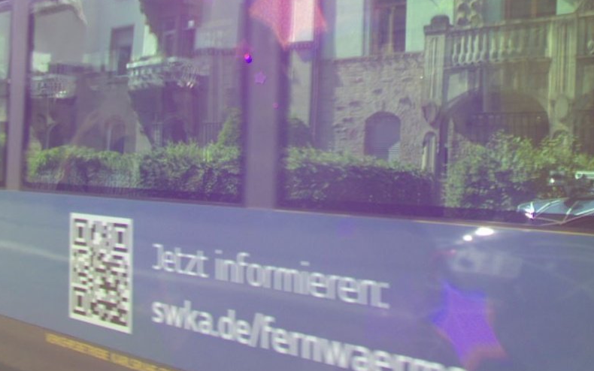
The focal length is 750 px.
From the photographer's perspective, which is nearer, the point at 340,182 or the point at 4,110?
the point at 4,110

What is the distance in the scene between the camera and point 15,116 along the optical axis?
12.9 ft

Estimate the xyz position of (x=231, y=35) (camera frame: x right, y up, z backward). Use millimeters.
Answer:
(-247, 559, -2814)

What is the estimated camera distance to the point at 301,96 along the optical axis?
2.59 meters

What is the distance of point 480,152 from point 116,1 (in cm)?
534

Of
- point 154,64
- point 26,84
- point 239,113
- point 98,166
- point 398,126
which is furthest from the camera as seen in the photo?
point 154,64

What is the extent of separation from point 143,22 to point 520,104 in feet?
15.9

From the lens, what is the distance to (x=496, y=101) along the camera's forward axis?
7.54 feet

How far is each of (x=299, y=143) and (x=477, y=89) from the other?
0.61 metres

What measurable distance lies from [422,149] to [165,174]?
54.8 inches

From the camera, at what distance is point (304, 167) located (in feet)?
8.43

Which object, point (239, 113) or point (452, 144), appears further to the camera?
point (239, 113)

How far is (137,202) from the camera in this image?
628 centimetres

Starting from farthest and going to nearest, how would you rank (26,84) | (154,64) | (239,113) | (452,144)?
1. (154,64)
2. (26,84)
3. (239,113)
4. (452,144)

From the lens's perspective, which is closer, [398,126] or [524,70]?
[524,70]

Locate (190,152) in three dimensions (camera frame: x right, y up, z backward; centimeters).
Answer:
(-48, 15, -337)

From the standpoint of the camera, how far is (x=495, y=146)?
2284 mm

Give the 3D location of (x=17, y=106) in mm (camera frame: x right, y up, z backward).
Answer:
(-1513, 422, -4011)

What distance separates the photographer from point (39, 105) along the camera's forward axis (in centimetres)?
367

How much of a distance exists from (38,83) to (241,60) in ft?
5.02

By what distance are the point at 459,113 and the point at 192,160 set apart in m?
1.39

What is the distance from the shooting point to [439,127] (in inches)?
91.3

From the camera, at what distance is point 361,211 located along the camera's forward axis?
460cm
